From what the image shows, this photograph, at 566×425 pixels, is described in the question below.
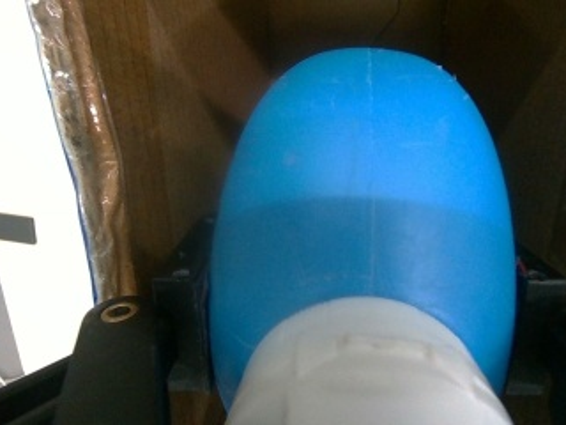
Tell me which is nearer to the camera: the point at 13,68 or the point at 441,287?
the point at 441,287

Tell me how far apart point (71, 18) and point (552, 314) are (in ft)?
0.336

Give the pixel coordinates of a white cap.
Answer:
[365,372]

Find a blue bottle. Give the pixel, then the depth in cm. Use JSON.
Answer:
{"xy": [365, 193], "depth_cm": 6.7}

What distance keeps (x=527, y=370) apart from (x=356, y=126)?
6.0 cm

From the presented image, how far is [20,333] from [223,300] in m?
0.337

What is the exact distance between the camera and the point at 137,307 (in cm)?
7.0

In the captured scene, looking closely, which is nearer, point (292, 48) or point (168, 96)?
point (168, 96)

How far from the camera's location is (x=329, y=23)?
20.0 cm

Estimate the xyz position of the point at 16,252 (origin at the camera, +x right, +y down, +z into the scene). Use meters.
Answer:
(-0.205, 0.031, 0.305)

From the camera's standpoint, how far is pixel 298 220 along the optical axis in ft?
0.226

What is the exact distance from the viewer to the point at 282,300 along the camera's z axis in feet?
0.225

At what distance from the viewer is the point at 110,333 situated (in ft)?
0.211

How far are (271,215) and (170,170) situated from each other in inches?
1.20

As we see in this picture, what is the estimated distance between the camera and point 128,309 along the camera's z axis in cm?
7.0

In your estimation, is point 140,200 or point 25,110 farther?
point 25,110

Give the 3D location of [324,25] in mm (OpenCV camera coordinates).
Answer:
(22, -98, 201)

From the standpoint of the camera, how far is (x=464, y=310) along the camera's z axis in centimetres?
6.6

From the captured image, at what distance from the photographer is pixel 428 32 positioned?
0.195 metres
